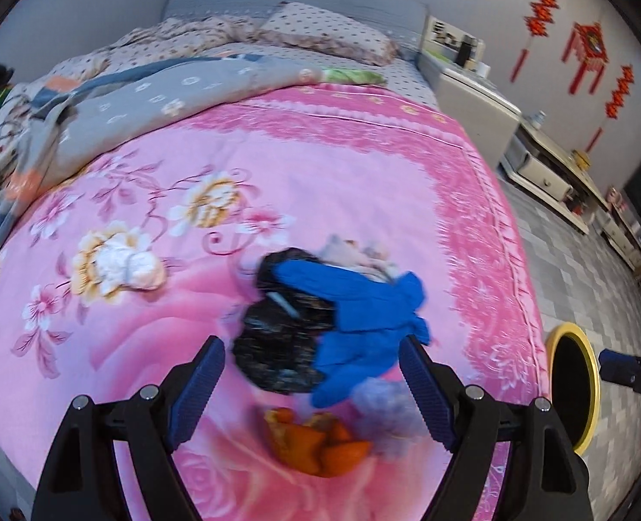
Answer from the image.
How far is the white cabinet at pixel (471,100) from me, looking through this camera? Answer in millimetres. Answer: The white cabinet at pixel (471,100) sits about 875mm away.
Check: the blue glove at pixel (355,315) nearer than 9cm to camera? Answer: No.
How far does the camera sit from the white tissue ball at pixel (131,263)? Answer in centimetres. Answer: About 19.6cm.
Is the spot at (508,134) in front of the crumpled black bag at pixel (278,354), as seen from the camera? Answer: No.
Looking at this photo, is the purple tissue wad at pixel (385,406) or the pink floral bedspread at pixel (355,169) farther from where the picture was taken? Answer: The pink floral bedspread, it's more distant.
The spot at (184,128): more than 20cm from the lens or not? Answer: Yes.
